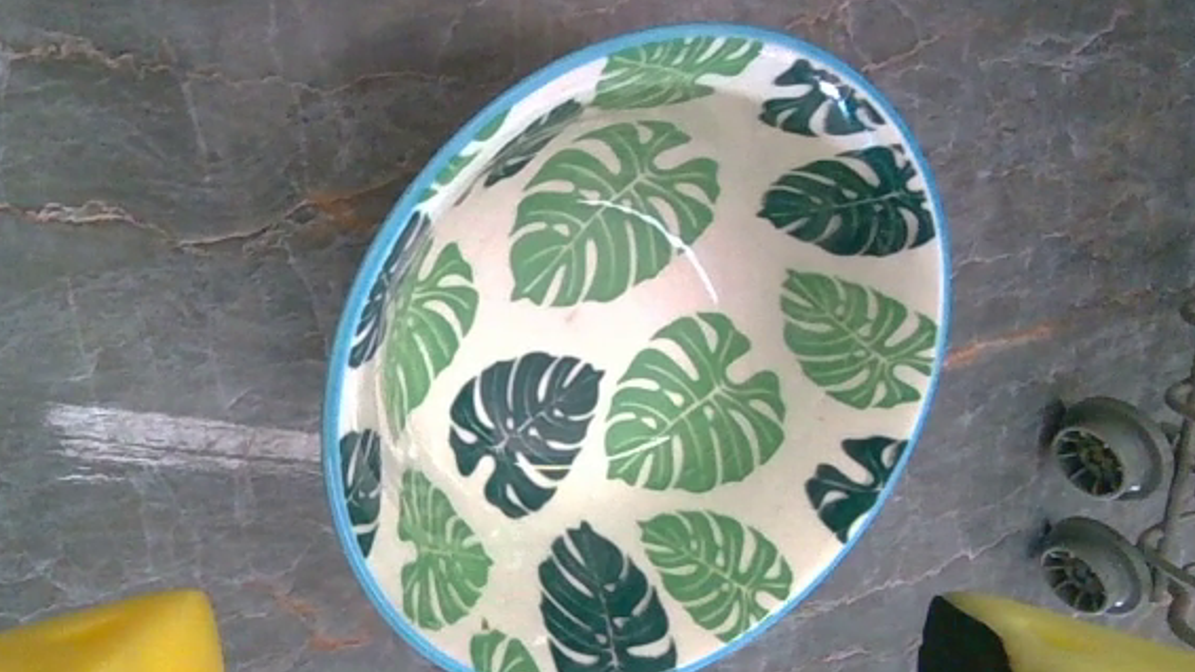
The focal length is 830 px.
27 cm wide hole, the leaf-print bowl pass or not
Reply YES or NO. YES
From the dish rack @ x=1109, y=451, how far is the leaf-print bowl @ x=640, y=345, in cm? 18.4 cm
